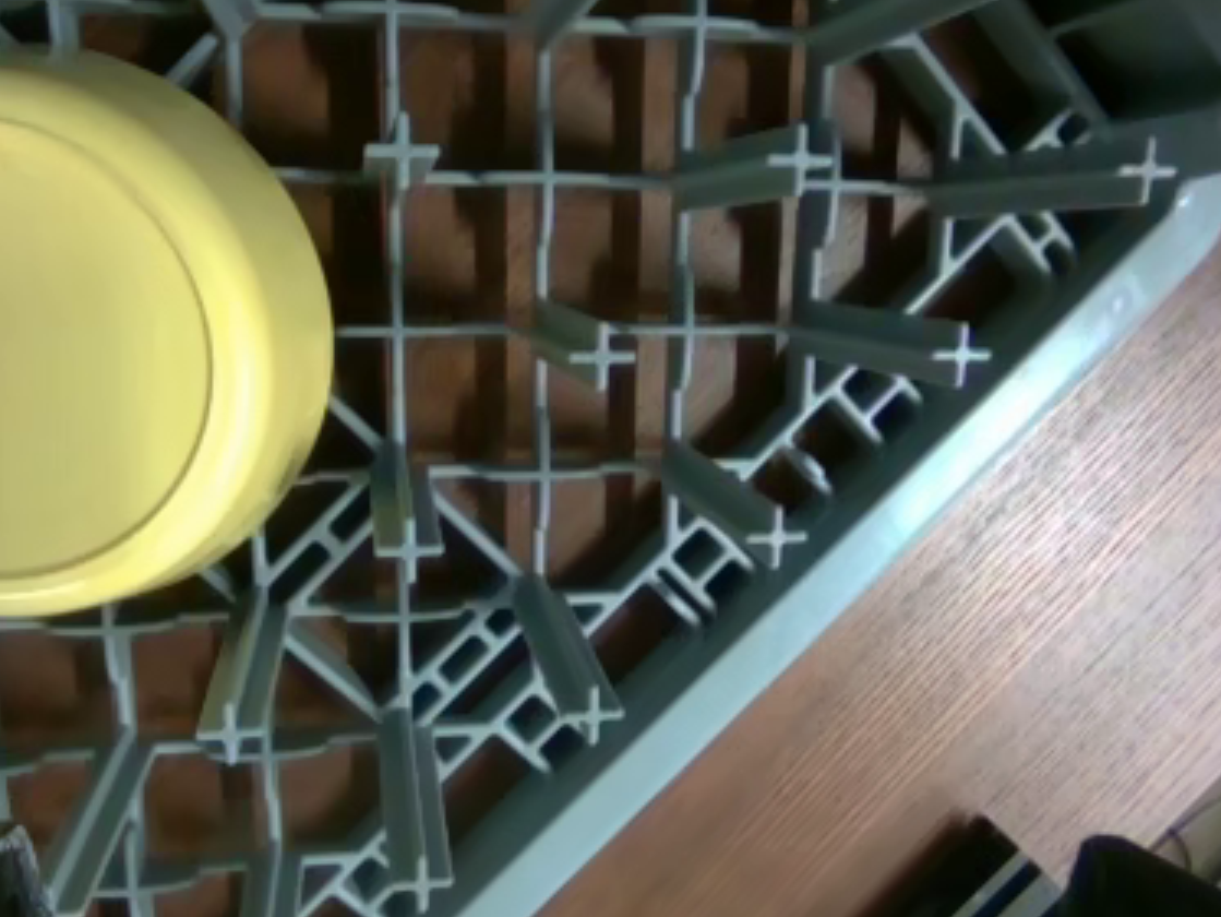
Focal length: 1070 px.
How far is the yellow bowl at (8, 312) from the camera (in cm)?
19.2
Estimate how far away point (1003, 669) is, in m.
0.345
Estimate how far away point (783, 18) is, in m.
0.284
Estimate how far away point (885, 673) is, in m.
0.338
